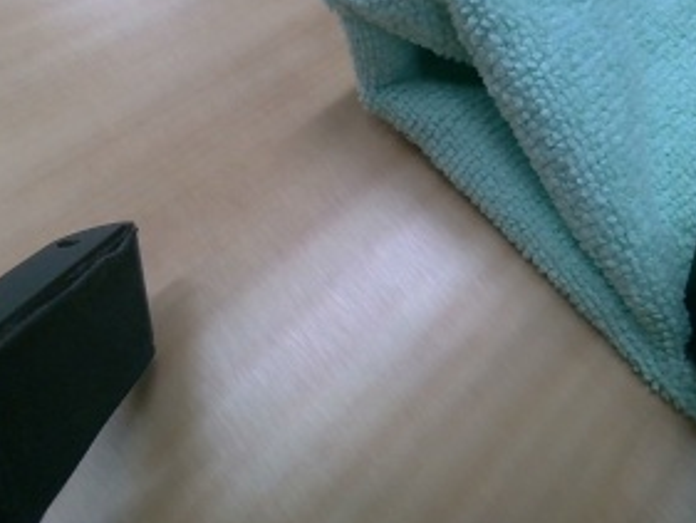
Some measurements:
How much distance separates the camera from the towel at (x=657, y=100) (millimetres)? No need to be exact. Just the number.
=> 94
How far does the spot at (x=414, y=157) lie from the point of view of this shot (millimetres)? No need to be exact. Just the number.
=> 113
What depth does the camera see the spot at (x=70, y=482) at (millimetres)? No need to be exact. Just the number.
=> 91
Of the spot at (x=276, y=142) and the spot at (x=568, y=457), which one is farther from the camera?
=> spot at (x=276, y=142)
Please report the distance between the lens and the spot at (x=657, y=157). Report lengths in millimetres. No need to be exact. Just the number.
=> 89
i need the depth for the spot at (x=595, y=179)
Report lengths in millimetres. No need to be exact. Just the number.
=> 81
